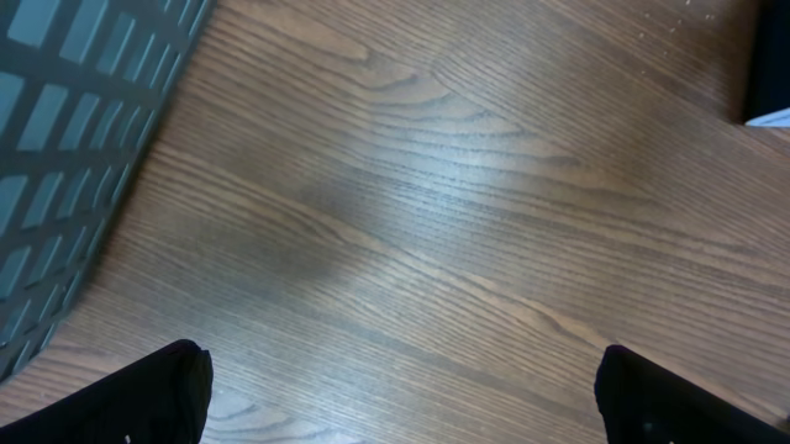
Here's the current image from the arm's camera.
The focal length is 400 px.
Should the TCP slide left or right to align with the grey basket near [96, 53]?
left
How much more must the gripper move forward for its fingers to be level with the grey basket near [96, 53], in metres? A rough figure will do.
0.10 m
